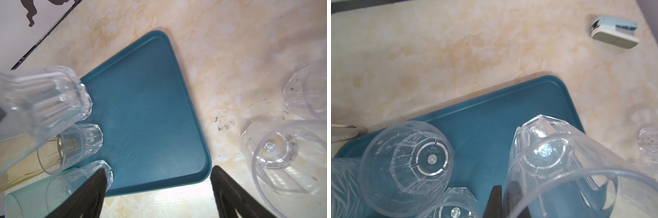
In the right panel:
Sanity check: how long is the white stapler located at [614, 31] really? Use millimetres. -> Approx. 96 millimetres.
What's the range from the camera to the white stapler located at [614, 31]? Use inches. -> Approx. 12.7 inches.
